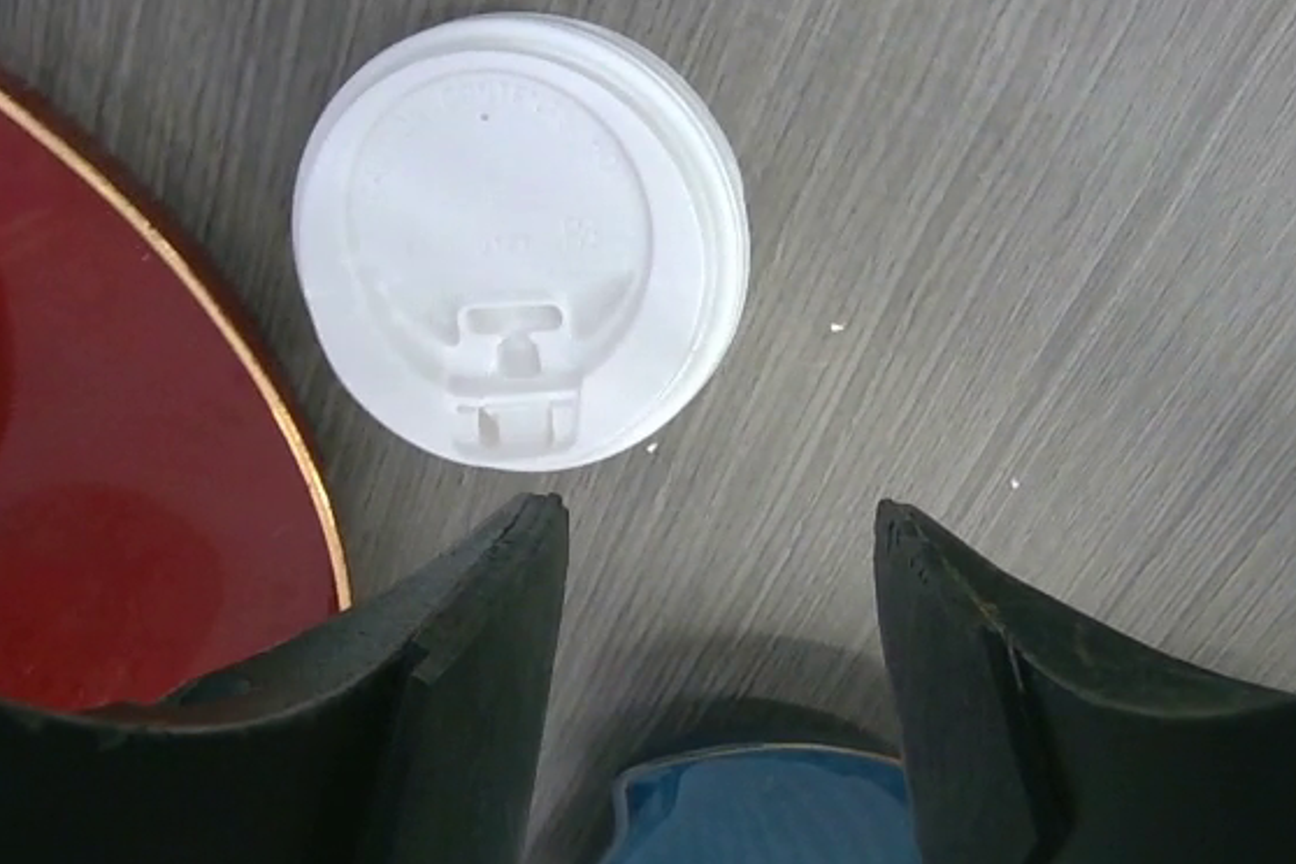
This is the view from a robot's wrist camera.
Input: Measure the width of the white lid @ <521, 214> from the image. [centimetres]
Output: 8.0
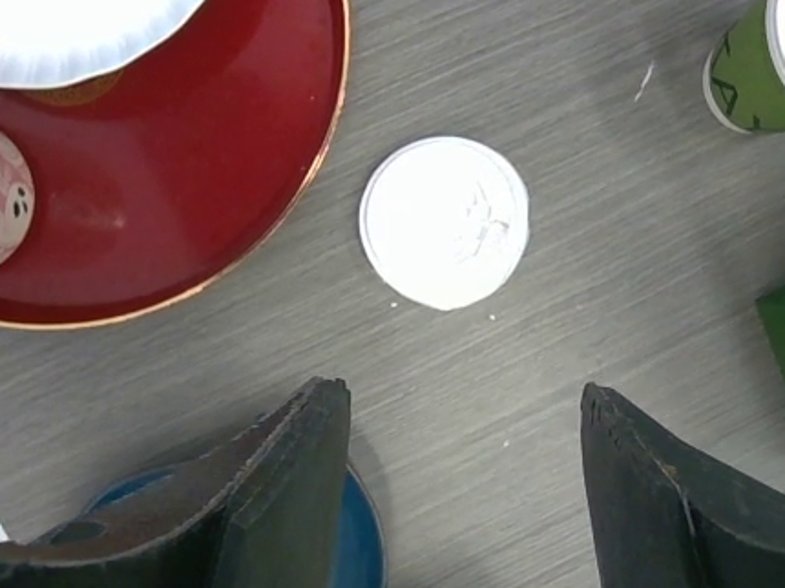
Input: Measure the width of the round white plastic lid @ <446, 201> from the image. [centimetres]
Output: 8.8
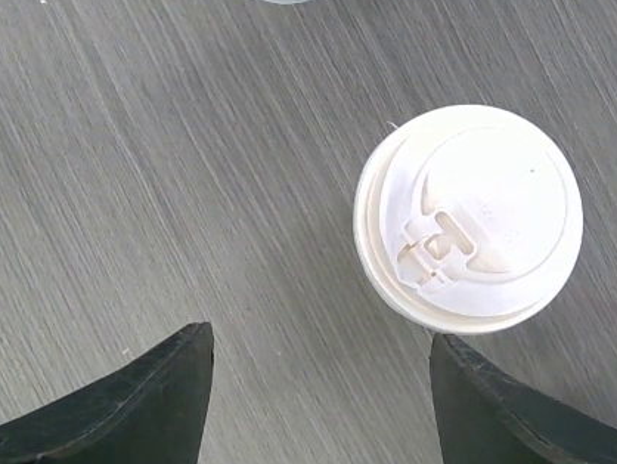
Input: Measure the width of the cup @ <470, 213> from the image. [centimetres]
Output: 8.8
